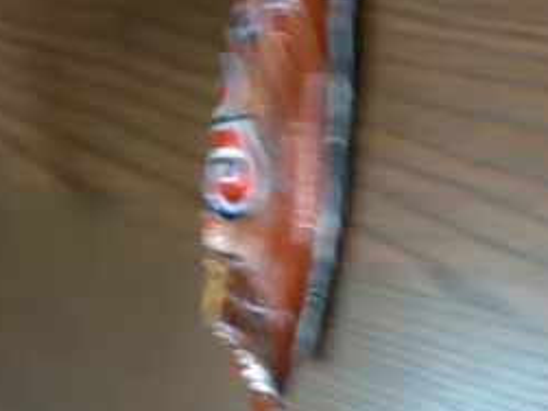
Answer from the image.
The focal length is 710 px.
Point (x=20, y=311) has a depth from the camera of 35.9 centimeters.
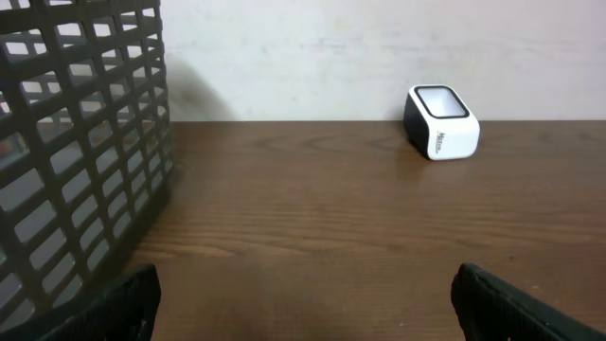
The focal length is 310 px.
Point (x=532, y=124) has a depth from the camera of 63.0 centimeters.
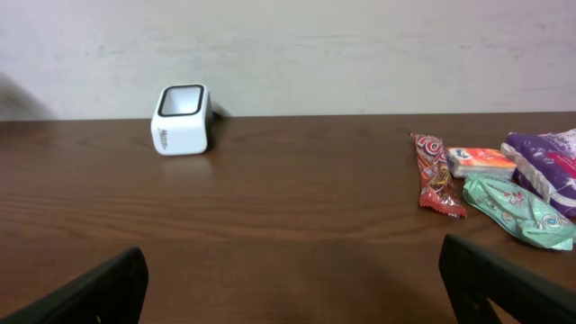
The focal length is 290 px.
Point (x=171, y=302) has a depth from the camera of 26.3 centimeters.
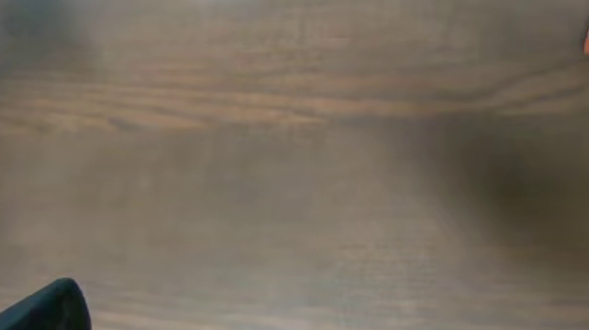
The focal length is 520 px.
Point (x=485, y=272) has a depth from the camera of 36.4 centimeters.
